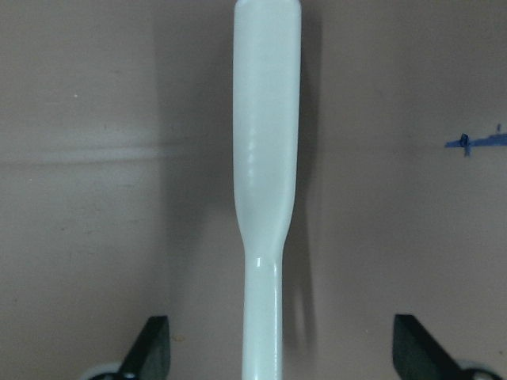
If I want the fingers aimed exactly at the white brush handle at 266,24, how do I shift them without going forward?
0.3 inches to the left, 5.6 inches up
Along the gripper's axis, how far is the white brush handle at 266,24 ahead of the jaws?
2.1 inches
